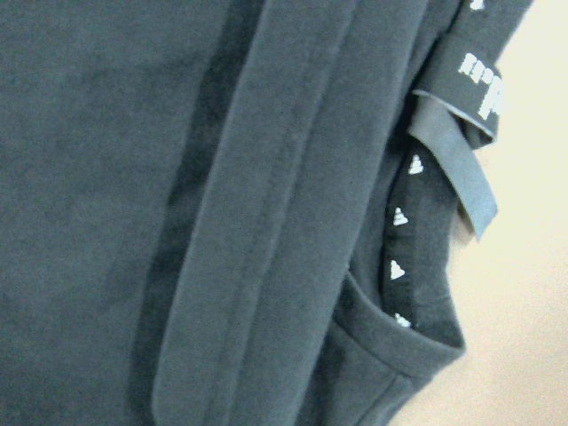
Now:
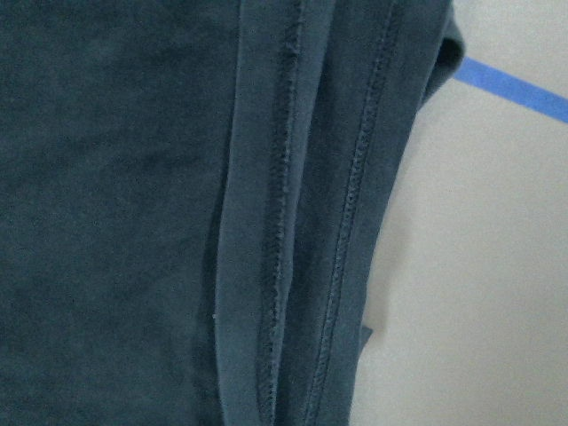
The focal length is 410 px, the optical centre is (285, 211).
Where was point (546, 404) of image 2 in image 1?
out of view
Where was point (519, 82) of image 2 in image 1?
out of view
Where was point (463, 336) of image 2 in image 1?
out of view
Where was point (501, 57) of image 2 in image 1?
out of view
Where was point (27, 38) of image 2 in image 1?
out of view
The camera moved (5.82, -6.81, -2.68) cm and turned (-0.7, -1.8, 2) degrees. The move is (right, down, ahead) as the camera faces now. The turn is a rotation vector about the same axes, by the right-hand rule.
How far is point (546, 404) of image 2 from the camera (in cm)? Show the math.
Same point in image 1: out of view, so can't triangulate
Depth by eye: about 20.4 cm
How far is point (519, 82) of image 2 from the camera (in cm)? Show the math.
Same point in image 1: out of view, so can't triangulate
Depth by eye: about 17.5 cm
